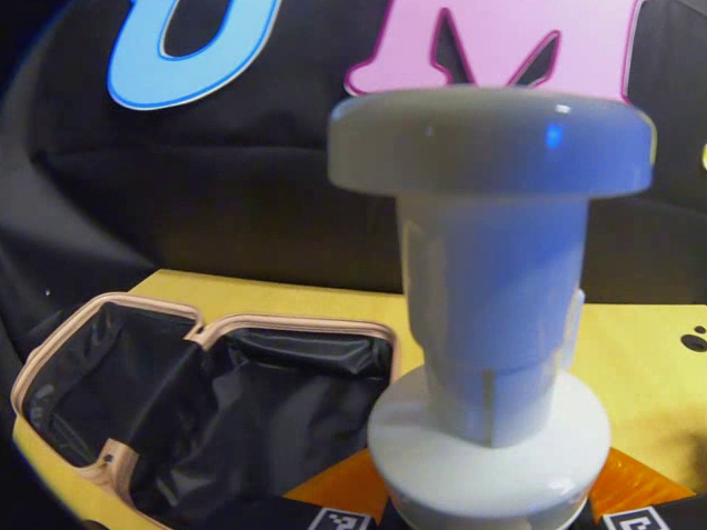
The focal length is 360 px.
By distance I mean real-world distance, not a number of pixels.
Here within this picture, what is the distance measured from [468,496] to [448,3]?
1.484 feet

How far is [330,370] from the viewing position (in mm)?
383

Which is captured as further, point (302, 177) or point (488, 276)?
point (302, 177)

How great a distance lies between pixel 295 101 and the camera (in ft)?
1.267

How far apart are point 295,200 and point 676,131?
21.29 inches

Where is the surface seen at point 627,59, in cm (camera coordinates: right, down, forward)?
(29.2, -29.6, 27.3)

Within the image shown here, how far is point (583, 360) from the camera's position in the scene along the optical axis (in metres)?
0.398

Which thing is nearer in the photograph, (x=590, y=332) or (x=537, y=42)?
(x=537, y=42)

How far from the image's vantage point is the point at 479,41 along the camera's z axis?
0.313 m

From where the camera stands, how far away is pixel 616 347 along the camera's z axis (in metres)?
0.408

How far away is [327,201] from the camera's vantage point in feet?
1.529

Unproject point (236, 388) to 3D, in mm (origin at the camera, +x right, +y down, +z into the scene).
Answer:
(-142, 146, 365)

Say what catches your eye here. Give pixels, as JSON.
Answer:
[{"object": "suitcase", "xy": [202, 393]}]

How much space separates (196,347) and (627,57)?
61.9cm

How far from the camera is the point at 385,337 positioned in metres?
0.373

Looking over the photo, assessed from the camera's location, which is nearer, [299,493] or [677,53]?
[299,493]

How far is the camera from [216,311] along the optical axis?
0.551m

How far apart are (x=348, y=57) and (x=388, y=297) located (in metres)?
0.388
